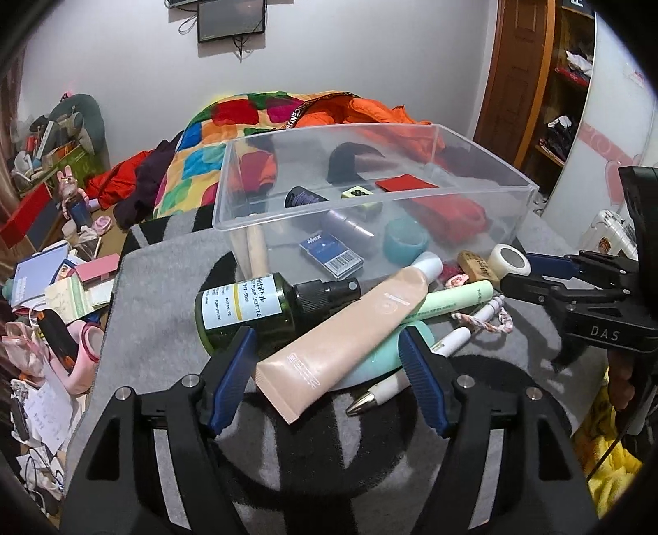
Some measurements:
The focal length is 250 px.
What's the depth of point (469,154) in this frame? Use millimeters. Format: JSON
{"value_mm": 232}

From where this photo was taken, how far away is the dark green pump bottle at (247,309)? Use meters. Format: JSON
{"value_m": 0.118}

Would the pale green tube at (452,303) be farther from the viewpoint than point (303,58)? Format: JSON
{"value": false}

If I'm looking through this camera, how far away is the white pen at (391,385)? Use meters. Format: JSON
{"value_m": 0.120}

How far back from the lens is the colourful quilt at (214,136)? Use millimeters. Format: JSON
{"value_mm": 600}

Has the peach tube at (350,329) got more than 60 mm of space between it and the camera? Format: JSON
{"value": true}

